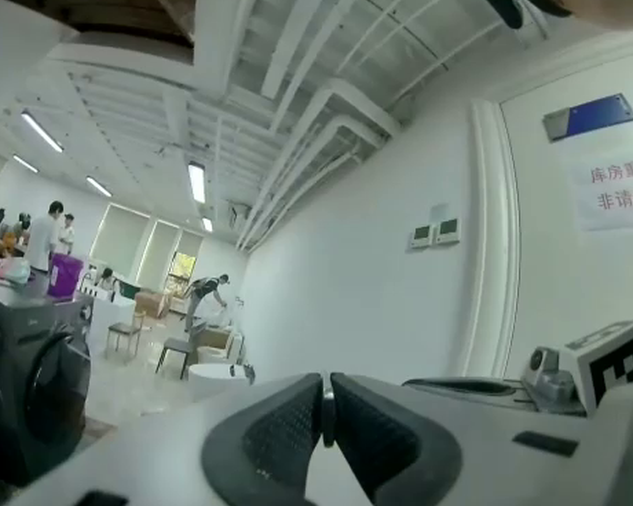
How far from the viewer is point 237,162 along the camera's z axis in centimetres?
240.4

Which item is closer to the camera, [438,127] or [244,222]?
[438,127]

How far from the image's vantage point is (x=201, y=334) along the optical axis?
97.05 inches

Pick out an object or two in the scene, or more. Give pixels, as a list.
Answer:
- key (326, 410)

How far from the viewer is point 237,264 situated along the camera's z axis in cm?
404.4

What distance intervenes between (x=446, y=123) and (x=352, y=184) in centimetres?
74.6

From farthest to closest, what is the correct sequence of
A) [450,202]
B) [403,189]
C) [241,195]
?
[241,195], [403,189], [450,202]

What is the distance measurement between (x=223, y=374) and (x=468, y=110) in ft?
8.815

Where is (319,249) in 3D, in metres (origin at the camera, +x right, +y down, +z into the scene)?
(0.026, -0.027, 1.562)

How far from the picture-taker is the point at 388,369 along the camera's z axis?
638mm

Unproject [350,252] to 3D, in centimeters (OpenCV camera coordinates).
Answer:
(19.0, -0.5, 116.2)

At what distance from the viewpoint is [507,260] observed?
42.7 centimetres

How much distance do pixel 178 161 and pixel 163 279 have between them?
2.372 meters

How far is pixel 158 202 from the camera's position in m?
3.334

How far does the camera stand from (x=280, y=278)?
2265 mm

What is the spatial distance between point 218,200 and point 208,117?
1.653m

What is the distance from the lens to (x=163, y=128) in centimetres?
188.4

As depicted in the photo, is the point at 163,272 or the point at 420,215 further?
the point at 163,272
